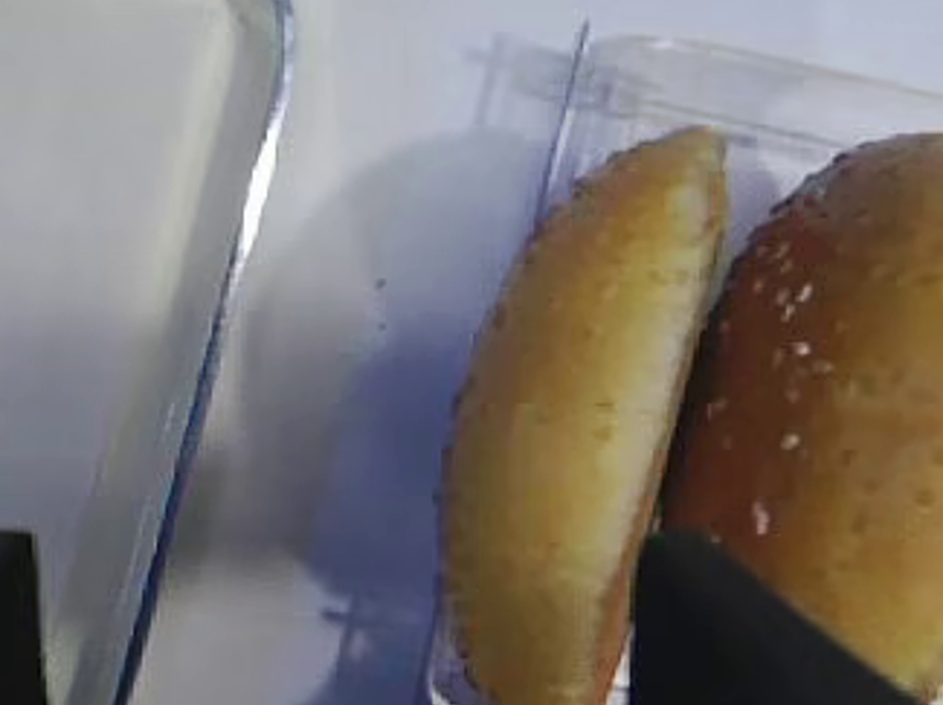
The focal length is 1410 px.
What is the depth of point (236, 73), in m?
0.28
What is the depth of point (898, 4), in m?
0.27
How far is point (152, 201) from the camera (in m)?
0.28
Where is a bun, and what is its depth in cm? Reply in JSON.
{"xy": [581, 358], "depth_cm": 18.1}
